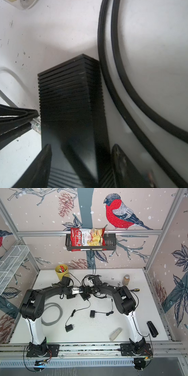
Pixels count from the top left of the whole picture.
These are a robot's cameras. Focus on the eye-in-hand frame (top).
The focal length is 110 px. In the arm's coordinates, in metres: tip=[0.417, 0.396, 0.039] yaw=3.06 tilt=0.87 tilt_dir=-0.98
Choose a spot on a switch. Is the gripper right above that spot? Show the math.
Switch: at (70, 90)
Where the gripper would land: (80, 150)
Error right in the picture ~ -0.005 m
Error up in the picture ~ 0.047 m
Picture right, in the arm's axes = (cos(yaw), sin(yaw)) = (cos(3.06), sin(3.06)) = (-0.997, 0.082)
Picture up, in the arm's axes = (-sin(yaw), cos(yaw)) = (-0.082, -0.997)
Move = error right * picture right + error up * picture up = -0.005 * (-0.997, 0.082) + 0.047 * (-0.082, -0.997) = (0.001, -0.047) m
Goal = tip + move = (0.417, 0.396) + (0.001, -0.047) = (0.418, 0.349) m
Length of the move = sqrt(0.001**2 + (-0.047)**2) = 0.047 m
Lined up (within 0.02 m)? 0.047 >= 0.02, so no
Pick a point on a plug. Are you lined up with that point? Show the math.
Plug: at (37, 124)
Where the gripper would land: (80, 150)
Error right in the picture ~ -0.078 m
Error up in the picture ~ 0.012 m
Picture right, in the arm's axes = (cos(yaw), sin(yaw)) = (cos(3.06), sin(3.06)) = (-0.997, 0.082)
Picture up, in the arm's axes = (-sin(yaw), cos(yaw)) = (-0.082, -0.997)
Move = error right * picture right + error up * picture up = -0.078 * (-0.997, 0.082) + 0.012 * (-0.082, -0.997) = (0.077, -0.018) m
Goal = tip + move = (0.417, 0.396) + (0.077, -0.018) = (0.494, 0.378) m
Length of the move = sqrt(0.077**2 + (-0.018)**2) = 0.079 m
Lined up (within 0.02 m)? 0.079 >= 0.02, so no
